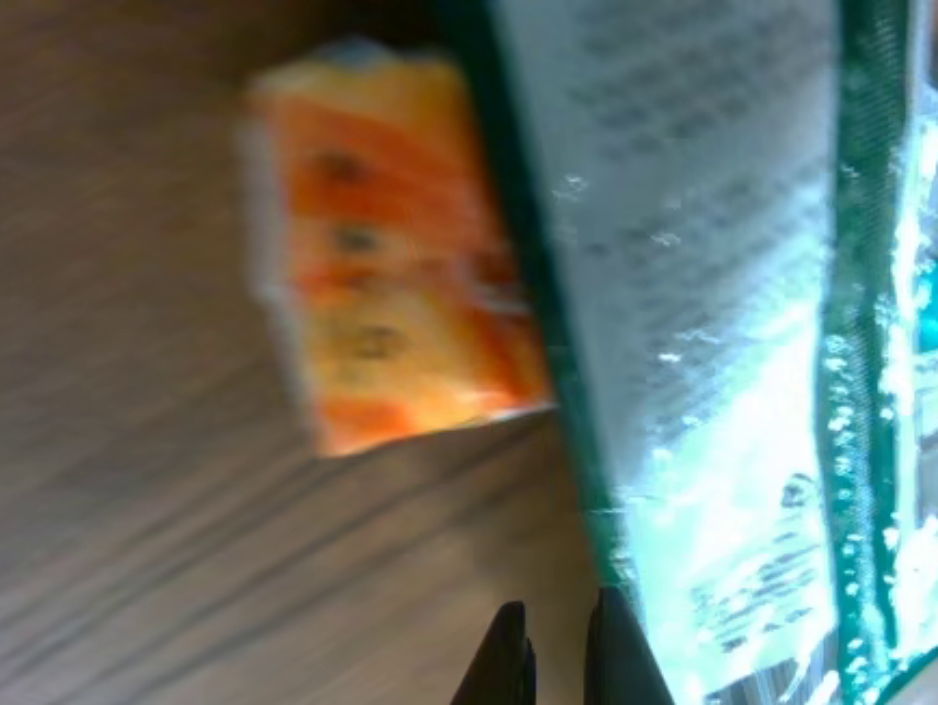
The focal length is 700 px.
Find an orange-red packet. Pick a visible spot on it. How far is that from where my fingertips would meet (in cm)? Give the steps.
Where the fingertips would meet: at (537, 639), depth ≈ 9.5 cm
Orange-red packet: at (385, 273), depth ≈ 9.0 cm
Forward = object depth − fingertip depth = 9.0 − 9.5 = -0.5 cm
Right of the fingertips ≈ -1.9 cm
Down from the fingertips ≈ -4.9 cm
Distance = √(forward² + right² + down²) = √((-0.5)² + (-1.9)² + (-4.9)²) = 5.3 cm
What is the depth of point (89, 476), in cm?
11.0
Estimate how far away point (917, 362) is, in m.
0.142
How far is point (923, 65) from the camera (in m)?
0.111
